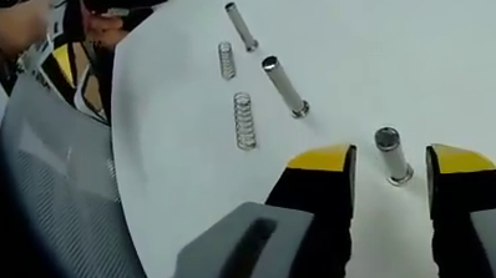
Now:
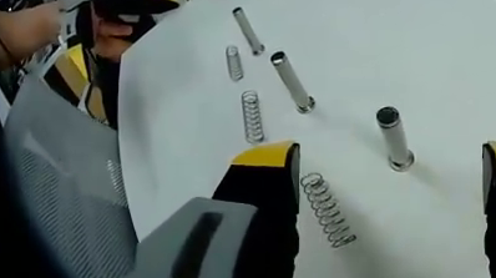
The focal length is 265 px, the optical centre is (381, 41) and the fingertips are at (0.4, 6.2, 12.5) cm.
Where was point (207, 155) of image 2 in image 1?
[199, 158]
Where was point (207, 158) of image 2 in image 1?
[199, 161]
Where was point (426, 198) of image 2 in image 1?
[422, 211]
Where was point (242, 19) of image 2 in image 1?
[235, 14]
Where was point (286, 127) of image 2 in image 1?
[279, 132]
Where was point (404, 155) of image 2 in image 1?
[402, 170]
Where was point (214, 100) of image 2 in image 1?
[206, 99]
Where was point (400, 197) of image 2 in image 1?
[397, 210]
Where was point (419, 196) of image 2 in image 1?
[415, 209]
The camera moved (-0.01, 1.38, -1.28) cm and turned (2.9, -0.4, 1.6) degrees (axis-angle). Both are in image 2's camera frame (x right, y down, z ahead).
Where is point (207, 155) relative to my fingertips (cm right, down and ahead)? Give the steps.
Match in image 1: (199, 158)
Lens distortion: too large to triangulate
Depth ≈ 18.4 cm
Right of the camera ≈ -15.6 cm
Down from the camera ≈ 10.3 cm
From the fingertips = (right, down, depth) - fingertips = (-15.6, 10.3, 18.4) - (0.4, 6.2, 12.5) = (-16.0, 4.1, 5.9) cm
Between the fingers? no
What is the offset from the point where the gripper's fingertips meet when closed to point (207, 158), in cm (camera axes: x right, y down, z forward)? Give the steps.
Match in image 1: (199, 161)
Lens distortion: too large to triangulate
Depth ≈ 18.0 cm
Right of the camera ≈ -15.4 cm
Down from the camera ≈ 10.4 cm
From the fingertips = (right, down, depth) - fingertips = (-15.4, 10.4, 18.0) - (0.4, 6.2, 12.5) = (-15.8, 4.2, 5.5) cm
Between the fingers? no
